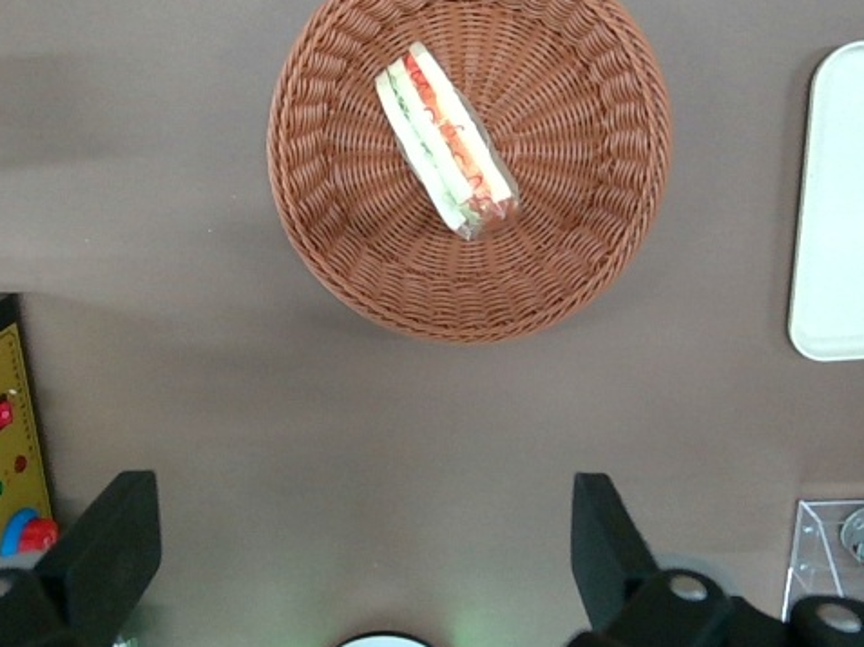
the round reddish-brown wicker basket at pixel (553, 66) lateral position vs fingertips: Right 0.113 metres
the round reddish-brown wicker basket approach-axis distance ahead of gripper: 0.398 metres
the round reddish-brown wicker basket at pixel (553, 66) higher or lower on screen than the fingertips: Higher
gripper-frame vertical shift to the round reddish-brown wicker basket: Up 0.134 metres
